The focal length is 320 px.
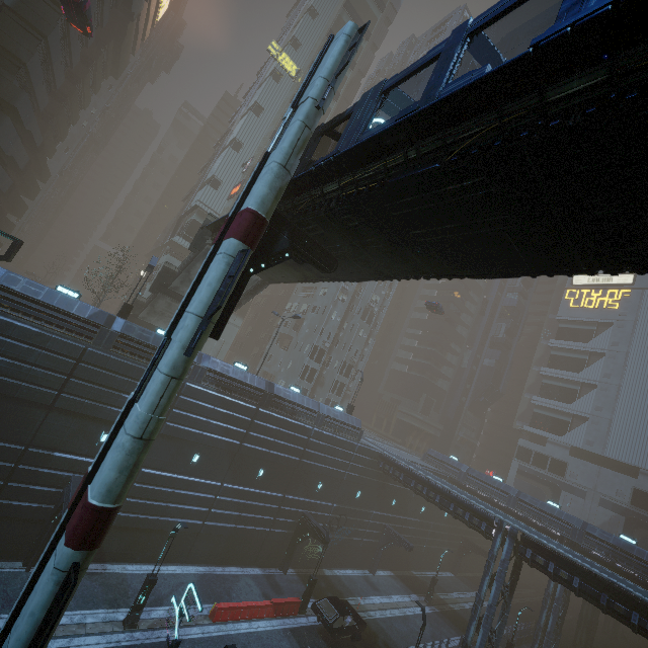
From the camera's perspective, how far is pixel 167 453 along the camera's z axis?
21.9m

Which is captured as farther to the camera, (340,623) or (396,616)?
(396,616)

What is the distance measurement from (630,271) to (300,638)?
27325 millimetres

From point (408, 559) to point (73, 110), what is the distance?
236 feet

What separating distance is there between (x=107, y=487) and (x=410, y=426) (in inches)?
2305

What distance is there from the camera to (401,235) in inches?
378

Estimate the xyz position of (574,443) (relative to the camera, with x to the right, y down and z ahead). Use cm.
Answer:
(4237, 2029, 5478)

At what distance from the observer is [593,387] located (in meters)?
56.7

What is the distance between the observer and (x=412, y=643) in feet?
85.0

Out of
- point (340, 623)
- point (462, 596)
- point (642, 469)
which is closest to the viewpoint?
point (340, 623)

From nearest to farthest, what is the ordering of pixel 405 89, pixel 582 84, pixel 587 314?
pixel 582 84
pixel 405 89
pixel 587 314

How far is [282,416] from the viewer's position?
88.4 ft

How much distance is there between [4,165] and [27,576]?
38309 mm

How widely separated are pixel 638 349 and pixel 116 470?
73943 millimetres

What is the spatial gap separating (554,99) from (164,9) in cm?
7157

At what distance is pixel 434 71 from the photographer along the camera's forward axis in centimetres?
767

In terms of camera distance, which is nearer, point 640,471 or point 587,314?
point 640,471

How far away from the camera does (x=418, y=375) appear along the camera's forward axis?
2509 inches

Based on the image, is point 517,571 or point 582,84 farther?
point 517,571

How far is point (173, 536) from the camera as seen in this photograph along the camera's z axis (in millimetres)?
17859

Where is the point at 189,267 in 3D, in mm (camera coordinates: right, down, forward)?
(-9206, -3856, 22234)

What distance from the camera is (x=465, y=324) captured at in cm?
6812

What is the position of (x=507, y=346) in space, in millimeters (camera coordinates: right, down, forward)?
(38002, 4711, 67000)
